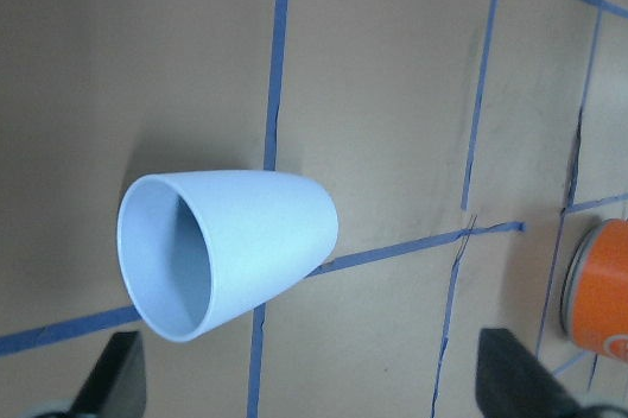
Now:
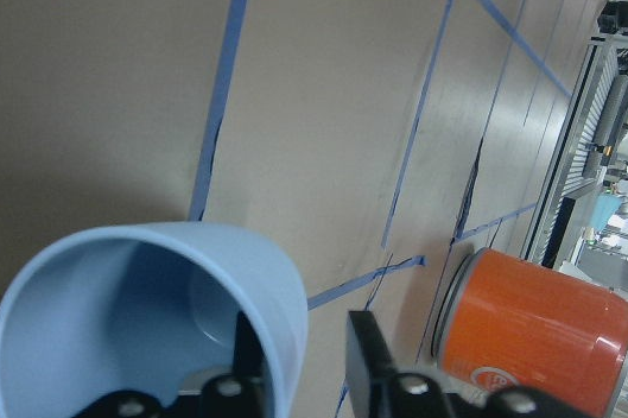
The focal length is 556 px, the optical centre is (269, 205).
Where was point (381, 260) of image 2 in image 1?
[464, 222]
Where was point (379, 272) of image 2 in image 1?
[464, 232]
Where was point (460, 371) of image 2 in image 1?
[592, 341]
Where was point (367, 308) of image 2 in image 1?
[456, 264]
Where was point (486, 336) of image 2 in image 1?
[611, 303]
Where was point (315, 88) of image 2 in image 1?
[357, 77]
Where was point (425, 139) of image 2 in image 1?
[496, 111]
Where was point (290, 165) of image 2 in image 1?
[344, 137]
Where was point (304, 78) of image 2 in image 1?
[345, 71]
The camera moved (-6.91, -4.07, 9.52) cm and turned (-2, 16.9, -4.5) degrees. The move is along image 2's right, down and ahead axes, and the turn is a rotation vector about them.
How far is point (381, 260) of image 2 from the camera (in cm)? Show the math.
In image 1: (464, 222)
Lens distortion: small
Without the rotation = (464, 222) rotated by (2, -16.9, 4.5) degrees = (292, 210)
Shift in x = 292 - 381 = -89 px
Pixels from centre = 292 - 269 = 23 px
Depth = (focal length * move right - pixels from centre * move ahead) / shift = (556 * (-6.91) - 23 * 9.52) / (-89) = (-3841.96 - 218.96) / (-89) = -4060.92 / (-89) = 45.6 cm
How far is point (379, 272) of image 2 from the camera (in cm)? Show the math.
In image 1: (464, 232)
Lens distortion: small
Without the rotation = (464, 232) rotated by (2, -16.9, 4.5) degrees = (291, 220)
Shift in x = 291 - 379 = -88 px
Pixels from centre = 291 - 269 = 22 px
Depth = (focal length * move right - pixels from centre * move ahead) / shift = (556 * (-6.91) - 22 * 9.52) / (-88) = (-3841.96 - 209.44) / (-88) = -4051.4 / (-88) = 46.0 cm
